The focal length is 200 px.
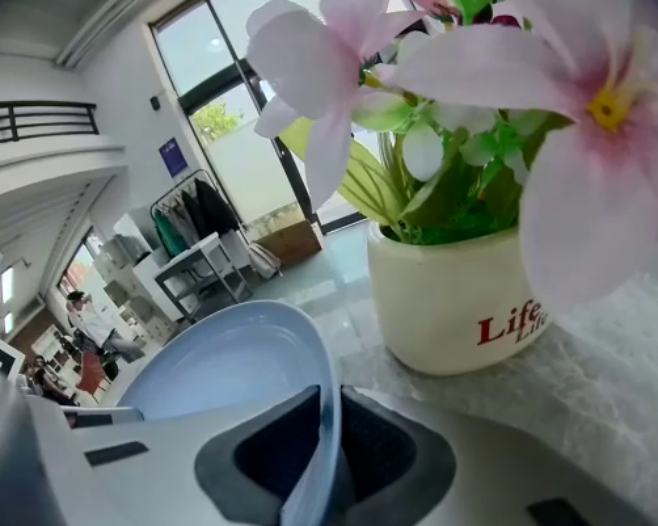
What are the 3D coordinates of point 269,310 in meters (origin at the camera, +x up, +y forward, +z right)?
(-0.042, 0.169, -0.054)

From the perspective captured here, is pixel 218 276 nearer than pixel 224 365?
No

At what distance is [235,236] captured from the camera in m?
2.215

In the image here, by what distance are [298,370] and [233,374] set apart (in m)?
0.067

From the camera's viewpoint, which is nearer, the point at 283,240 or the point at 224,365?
the point at 224,365

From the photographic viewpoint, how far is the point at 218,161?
7.644 ft

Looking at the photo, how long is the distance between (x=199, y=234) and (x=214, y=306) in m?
0.882

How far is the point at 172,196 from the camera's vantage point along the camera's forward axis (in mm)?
2004

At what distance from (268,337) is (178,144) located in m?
2.884

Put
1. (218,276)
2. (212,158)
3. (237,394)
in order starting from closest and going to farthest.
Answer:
(237,394) < (218,276) < (212,158)

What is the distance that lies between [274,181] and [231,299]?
1571 millimetres

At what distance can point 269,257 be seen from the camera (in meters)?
2.285

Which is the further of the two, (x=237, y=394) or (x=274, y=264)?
(x=274, y=264)

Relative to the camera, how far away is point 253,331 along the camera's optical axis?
172 millimetres

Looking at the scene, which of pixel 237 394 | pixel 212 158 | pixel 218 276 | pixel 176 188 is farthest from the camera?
pixel 212 158

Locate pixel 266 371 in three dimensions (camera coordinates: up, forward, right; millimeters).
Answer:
(-91, 148, -53)

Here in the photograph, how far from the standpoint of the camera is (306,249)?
7.670 feet

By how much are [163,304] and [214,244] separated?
5.146 feet

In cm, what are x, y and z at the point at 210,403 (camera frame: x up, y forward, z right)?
(-12.4, 13.7, -10.9)

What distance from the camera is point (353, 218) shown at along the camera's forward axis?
2742mm

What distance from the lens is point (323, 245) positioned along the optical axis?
7.994 ft

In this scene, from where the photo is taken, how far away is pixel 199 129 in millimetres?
2126

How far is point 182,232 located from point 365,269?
7.122ft
